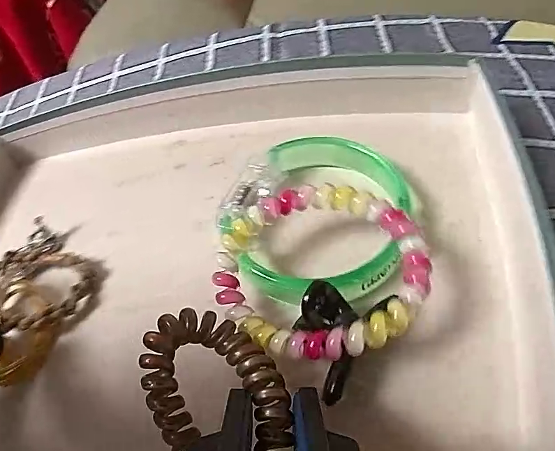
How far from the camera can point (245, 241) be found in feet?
0.546

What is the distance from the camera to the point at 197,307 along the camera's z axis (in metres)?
0.163

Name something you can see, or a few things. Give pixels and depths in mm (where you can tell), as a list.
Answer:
- brown spiral hair tie (169, 378)
- tray (483, 112): 176 mm
- green bangle (343, 154)
- pink-yellow spiral tie (336, 339)

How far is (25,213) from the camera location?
22.5 centimetres

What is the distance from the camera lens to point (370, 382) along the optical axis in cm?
13.4

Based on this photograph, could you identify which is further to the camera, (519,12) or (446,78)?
(519,12)

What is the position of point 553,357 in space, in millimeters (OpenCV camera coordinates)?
(82, 35, 103)

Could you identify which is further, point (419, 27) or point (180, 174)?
point (419, 27)

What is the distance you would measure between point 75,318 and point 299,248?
102mm

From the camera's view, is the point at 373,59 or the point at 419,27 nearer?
the point at 373,59

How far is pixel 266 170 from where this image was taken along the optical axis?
0.187 m

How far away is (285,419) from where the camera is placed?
110mm

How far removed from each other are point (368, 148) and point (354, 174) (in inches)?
0.53

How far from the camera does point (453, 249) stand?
158mm

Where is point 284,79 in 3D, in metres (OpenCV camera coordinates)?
(0.004, -0.072, 0.201)

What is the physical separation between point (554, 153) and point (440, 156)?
6.3cm

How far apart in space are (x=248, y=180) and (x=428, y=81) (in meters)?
0.098

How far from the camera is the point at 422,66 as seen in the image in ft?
0.604
